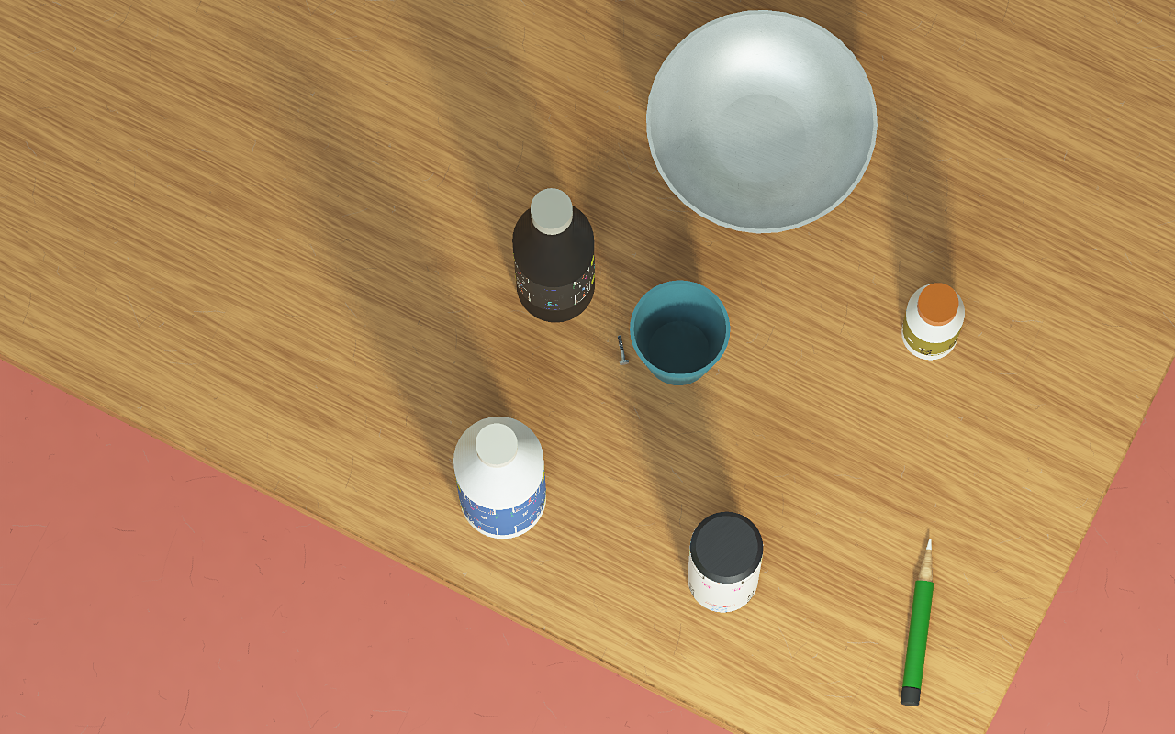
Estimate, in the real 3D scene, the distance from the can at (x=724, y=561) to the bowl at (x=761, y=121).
I'd say 0.39 meters.
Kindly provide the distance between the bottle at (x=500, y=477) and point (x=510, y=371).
About 0.20 meters.
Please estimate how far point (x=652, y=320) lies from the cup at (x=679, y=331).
Somewhere around 0.03 meters.
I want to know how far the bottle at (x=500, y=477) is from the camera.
It's 3.39 meters away.
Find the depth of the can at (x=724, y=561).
3.40 meters from the camera.
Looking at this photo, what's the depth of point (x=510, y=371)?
The camera is 3.57 meters from point (x=510, y=371).
